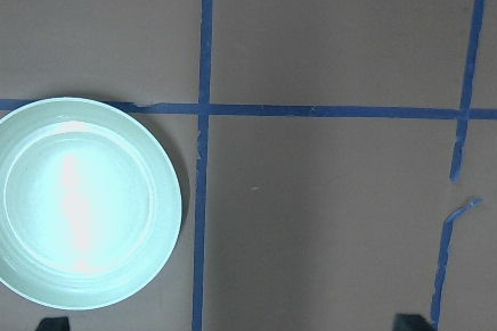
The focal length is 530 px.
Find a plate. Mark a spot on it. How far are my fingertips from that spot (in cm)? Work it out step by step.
Where the fingertips would meet: at (230, 329), depth ~ 15.9 cm
Plate: at (72, 205), depth ~ 49.9 cm
Forward = object depth - fingertip depth = 49.9 - 15.9 = 34.0 cm
Right of the fingertips ~ -12.3 cm
Down from the fingertips ~ -3.4 cm
Straight-line distance = sqrt(forward**2 + right**2 + down**2) = sqrt(34.0**2 + (-12.3)**2 + (-3.4)**2) = 36.3 cm
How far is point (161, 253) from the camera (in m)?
0.498
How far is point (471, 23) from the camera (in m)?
0.469
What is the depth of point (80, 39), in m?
0.470
